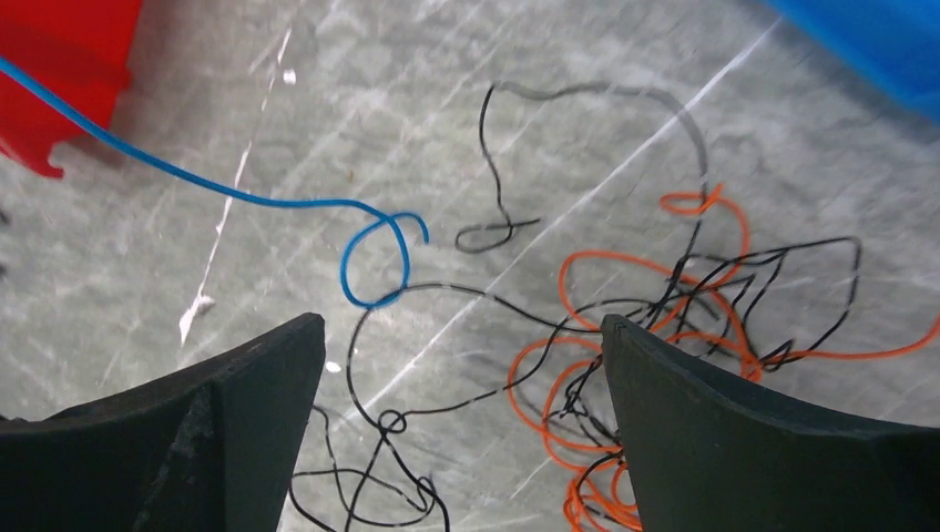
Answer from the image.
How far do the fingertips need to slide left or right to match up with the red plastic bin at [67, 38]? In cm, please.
18 centimeters to the left
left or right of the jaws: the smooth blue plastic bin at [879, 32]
Right
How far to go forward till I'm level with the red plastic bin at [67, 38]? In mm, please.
Around 133 millimeters
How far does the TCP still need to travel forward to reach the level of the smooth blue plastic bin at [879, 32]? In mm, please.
Around 65 millimeters
